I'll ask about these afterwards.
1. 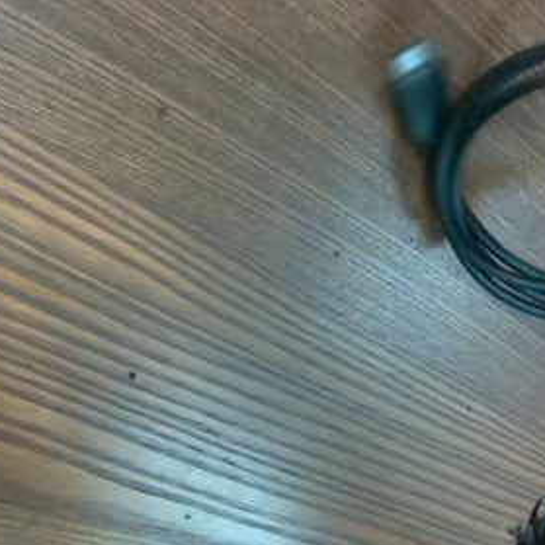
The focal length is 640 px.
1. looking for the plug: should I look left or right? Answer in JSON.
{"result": "right"}
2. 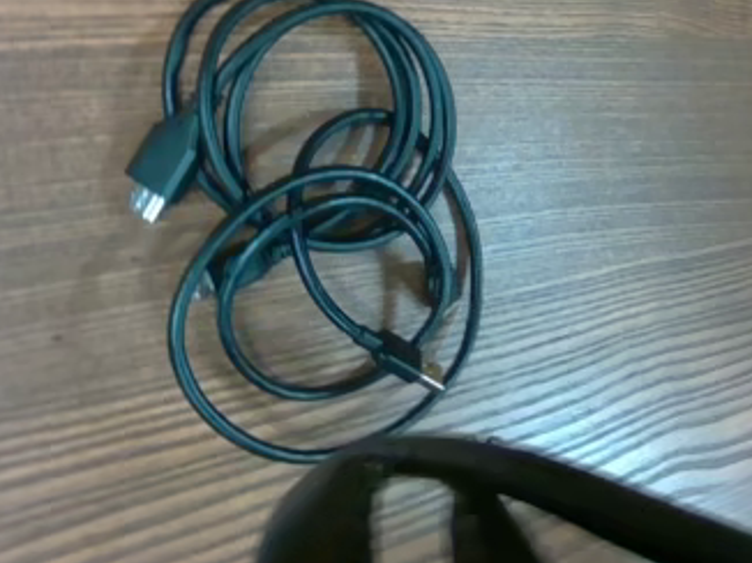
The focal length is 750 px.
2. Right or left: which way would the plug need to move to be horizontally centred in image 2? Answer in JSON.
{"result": "right"}
